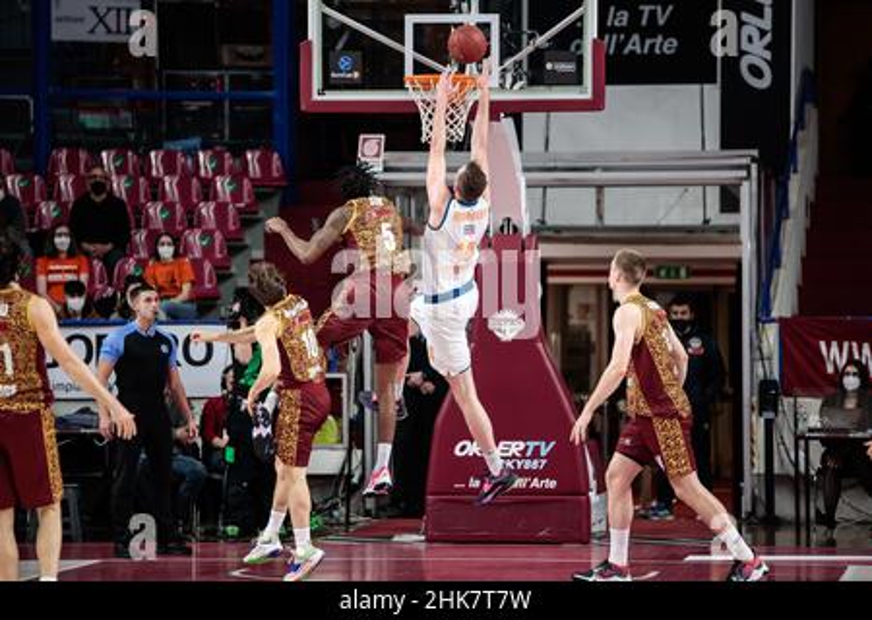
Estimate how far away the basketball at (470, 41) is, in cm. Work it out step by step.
Endpoints: (447, 44), (488, 44)
Real size ≈ 27.3 cm
Size in pixels = 488 − 447 = 41 px
Focal length ≈ 1990 px
Depth = focal length × real size / size in pixels = 1990 × 27.3 / 41 = 1325.0 cm
